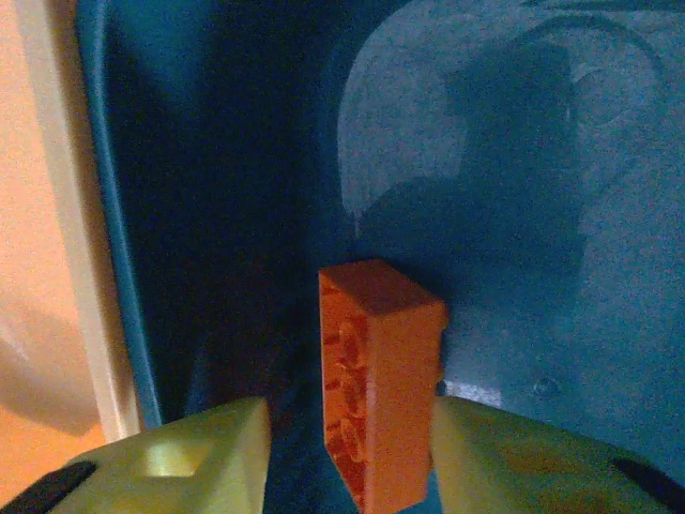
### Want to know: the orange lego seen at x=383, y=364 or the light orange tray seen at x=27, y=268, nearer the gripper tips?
The orange lego.

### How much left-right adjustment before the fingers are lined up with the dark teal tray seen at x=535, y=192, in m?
Right 0.046 meters.

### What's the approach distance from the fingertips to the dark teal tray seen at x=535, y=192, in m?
About 0.031 meters.

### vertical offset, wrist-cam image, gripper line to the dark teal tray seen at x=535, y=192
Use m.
Up 0.042 meters.

